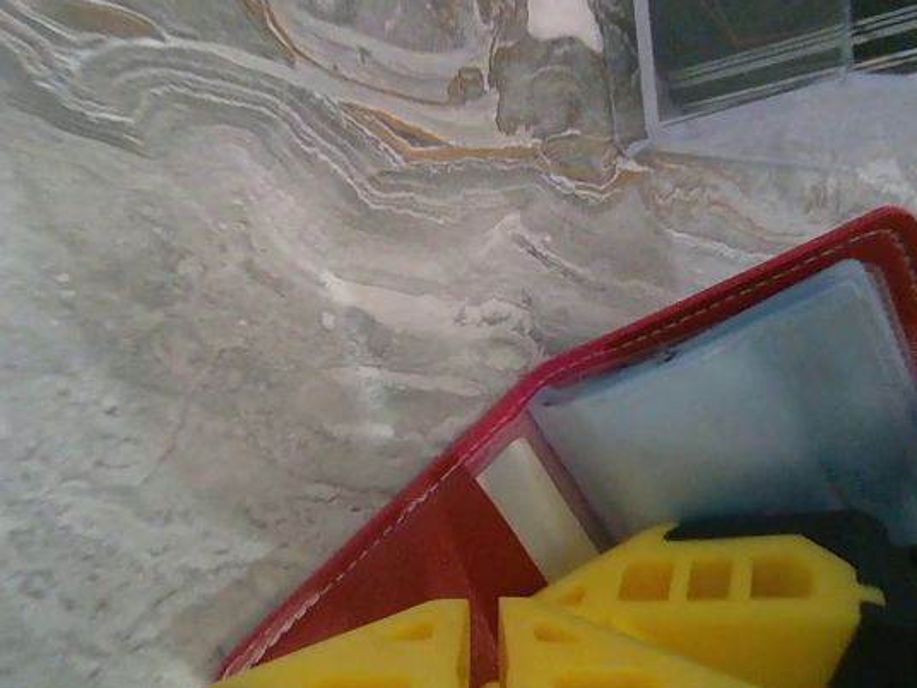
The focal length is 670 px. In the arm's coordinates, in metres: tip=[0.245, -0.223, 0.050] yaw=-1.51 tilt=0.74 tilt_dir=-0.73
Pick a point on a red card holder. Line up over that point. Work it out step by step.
Red card holder: at (440, 543)
Going straight down, the gripper lands at: (378, 581)
Error right in the image: about 0.012 m
Error up in the image: about 0.005 m
Image right, in the arm's axes = (cos(yaw), sin(yaw)) = (cos(-1.51), sin(-1.51)) = (0.061, -0.998)
Image up, in the arm's axes = (-sin(yaw), cos(yaw)) = (0.998, 0.061)
Move = error right * image right + error up * image up = 0.012 * (0.061, -0.998) + 0.005 * (0.998, 0.061) = (0.006, -0.012) m
New position = tip + move = (0.245, -0.223) + (0.006, -0.012) = (0.251, -0.235) m
Length of the move = sqrt(0.006^2 + (-0.012)^2) = 0.013 m
Lined up already (within 0.02 m)? 0.013 < 0.02, so yes
